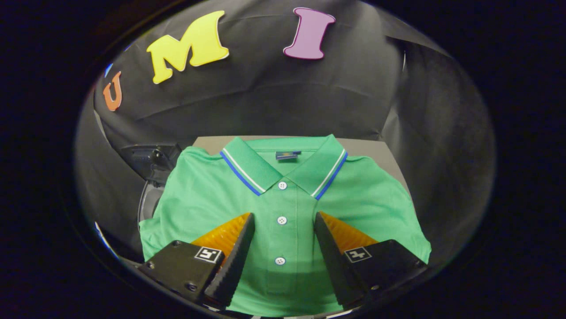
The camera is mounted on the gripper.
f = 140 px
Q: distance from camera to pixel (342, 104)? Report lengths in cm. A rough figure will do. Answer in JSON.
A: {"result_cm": 49}
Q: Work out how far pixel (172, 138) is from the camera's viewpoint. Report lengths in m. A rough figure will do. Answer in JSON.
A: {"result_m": 0.60}
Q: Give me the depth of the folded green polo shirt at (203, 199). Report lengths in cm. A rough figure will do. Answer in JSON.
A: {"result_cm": 13}
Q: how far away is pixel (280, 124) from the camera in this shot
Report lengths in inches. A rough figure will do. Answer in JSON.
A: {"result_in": 24}
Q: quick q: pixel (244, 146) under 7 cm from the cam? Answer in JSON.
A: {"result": false}
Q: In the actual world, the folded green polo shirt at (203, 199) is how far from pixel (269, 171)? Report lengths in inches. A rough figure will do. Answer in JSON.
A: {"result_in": 3}
